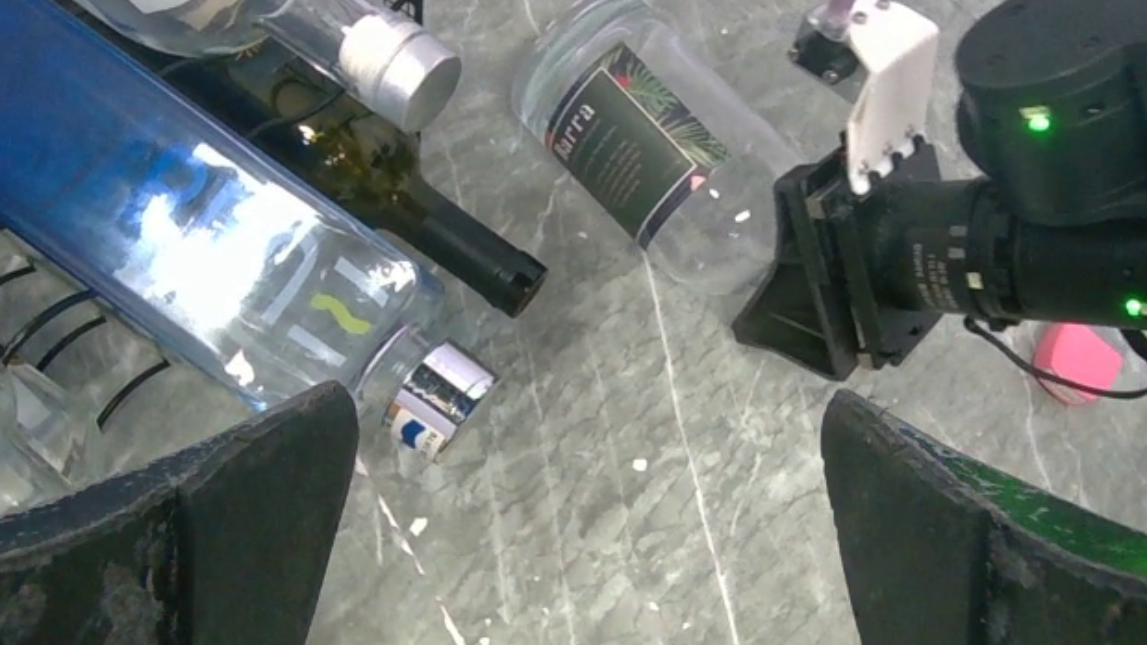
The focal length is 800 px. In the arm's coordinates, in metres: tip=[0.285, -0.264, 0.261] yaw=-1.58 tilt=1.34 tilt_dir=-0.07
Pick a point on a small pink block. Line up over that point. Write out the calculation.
Small pink block: pixel (1075, 356)
Spot straight below the gripper: (457, 566)
Error right in the picture: about 0.357 m
Error up in the picture: about 0.135 m
Picture right, in the arm's axes = (cos(yaw), sin(yaw)) = (cos(-1.58), sin(-1.58)) = (-0.009, -1.000)
Picture up, in the arm's axes = (-sin(yaw), cos(yaw)) = (1.000, -0.009)
Move = error right * picture right + error up * picture up = 0.357 * (-0.009, -1.000) + 0.135 * (1.000, -0.009) = (0.132, -0.358) m
New position = tip + move = (0.285, -0.264) + (0.132, -0.358) = (0.417, -0.622) m
Distance to move = sqrt(0.132^2 + (-0.358)^2) = 0.382 m
Lined up before the move (within 0.02 m)? 0.382 >= 0.02, so no
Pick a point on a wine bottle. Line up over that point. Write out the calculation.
Wine bottle: pixel (345, 151)
Spot straight below the gripper: (457, 566)
Error right in the picture: about -0.073 m
Error up in the picture: about 0.166 m
Picture right, in the arm's axes = (cos(yaw), sin(yaw)) = (cos(-1.58), sin(-1.58)) = (-0.009, -1.000)
Picture up, in the arm's axes = (-sin(yaw), cos(yaw)) = (1.000, -0.009)
Move = error right * picture right + error up * picture up = -0.073 * (-0.009, -1.000) + 0.166 * (1.000, -0.009) = (0.167, 0.072) m
New position = tip + move = (0.285, -0.264) + (0.167, 0.072) = (0.452, -0.192) m
Distance to move = sqrt(0.167^2 + 0.072^2) = 0.182 m
Lined up before the move (within 0.02 m)? 0.182 >= 0.02, so no
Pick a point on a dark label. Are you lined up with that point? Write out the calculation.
Dark label: pixel (629, 138)
Spot straight below the gripper: (457, 566)
Error right in the picture: about 0.057 m
Error up in the picture: about 0.195 m
Picture right, in the arm's axes = (cos(yaw), sin(yaw)) = (cos(-1.58), sin(-1.58)) = (-0.009, -1.000)
Picture up, in the arm's axes = (-sin(yaw), cos(yaw)) = (1.000, -0.009)
Move = error right * picture right + error up * picture up = 0.057 * (-0.009, -1.000) + 0.195 * (1.000, -0.009) = (0.194, -0.059) m
New position = tip + move = (0.285, -0.264) + (0.194, -0.059) = (0.479, -0.323) m
Distance to move = sqrt(0.194^2 + (-0.059)^2) = 0.203 m
Lined up (within 0.02 m)? 0.203 >= 0.02, so no
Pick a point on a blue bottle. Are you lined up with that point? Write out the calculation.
Blue bottle: pixel (236, 264)
Spot straight below the gripper: (457, 566)
Error right in the picture: about -0.084 m
Error up in the picture: about 0.057 m
Picture right, in the arm's axes = (cos(yaw), sin(yaw)) = (cos(-1.58), sin(-1.58)) = (-0.009, -1.000)
Picture up, in the arm's axes = (-sin(yaw), cos(yaw)) = (1.000, -0.009)
Move = error right * picture right + error up * picture up = -0.084 * (-0.009, -1.000) + 0.057 * (1.000, -0.009) = (0.058, 0.083) m
New position = tip + move = (0.285, -0.264) + (0.058, 0.083) = (0.343, -0.181) m
Distance to move = sqrt(0.058^2 + 0.083^2) = 0.101 m
Lined up (within 0.02 m)? 0.101 >= 0.02, so no
